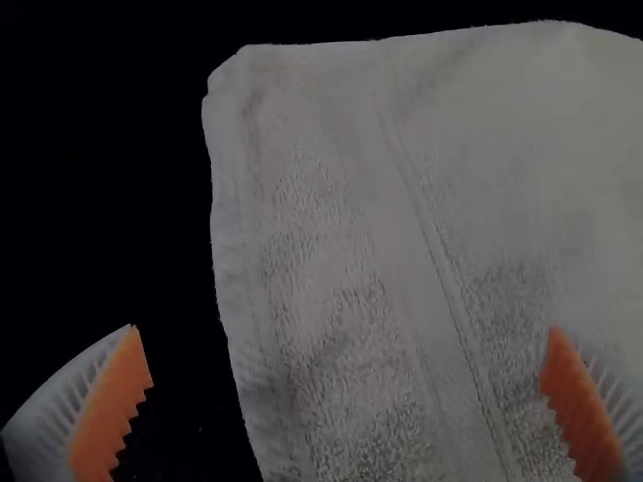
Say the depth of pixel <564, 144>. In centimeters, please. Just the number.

23.0

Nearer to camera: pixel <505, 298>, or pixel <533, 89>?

pixel <505, 298>

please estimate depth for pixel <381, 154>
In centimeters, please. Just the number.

22.5

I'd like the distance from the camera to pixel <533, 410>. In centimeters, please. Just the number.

17.8

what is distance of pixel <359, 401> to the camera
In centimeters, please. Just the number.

18.2

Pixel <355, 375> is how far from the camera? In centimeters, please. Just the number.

18.6

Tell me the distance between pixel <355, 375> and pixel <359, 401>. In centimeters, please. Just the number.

0.9

